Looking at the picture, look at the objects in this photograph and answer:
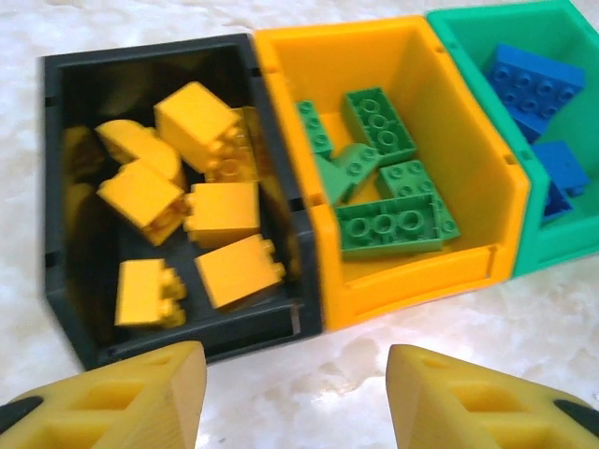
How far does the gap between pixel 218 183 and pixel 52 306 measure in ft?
0.364

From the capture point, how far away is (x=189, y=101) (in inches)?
8.66

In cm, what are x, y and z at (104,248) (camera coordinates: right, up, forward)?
(-10.8, -1.2, 20.9)

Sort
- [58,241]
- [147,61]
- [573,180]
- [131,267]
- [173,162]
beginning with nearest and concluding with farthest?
[58,241]
[131,267]
[147,61]
[173,162]
[573,180]

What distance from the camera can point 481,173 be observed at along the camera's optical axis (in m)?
0.217

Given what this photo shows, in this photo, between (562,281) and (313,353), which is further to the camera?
(562,281)

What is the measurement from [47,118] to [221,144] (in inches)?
3.53

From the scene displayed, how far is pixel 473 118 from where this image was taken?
21.4 cm

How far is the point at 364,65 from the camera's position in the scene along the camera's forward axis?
0.258 m

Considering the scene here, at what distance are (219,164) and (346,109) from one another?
0.376 ft

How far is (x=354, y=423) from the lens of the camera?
21.2 cm

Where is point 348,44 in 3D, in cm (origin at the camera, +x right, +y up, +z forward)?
(3.6, 11.9, 23.7)

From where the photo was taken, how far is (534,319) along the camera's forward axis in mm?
249

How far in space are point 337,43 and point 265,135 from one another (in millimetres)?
92

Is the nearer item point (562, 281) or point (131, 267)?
point (131, 267)

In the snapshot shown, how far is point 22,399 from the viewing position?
0.063 meters

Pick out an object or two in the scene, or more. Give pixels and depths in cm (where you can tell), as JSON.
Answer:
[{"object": "black bin", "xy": [206, 341]}, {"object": "orange bin", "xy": [412, 281], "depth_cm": 20.3}]

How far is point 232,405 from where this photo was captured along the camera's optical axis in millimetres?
210
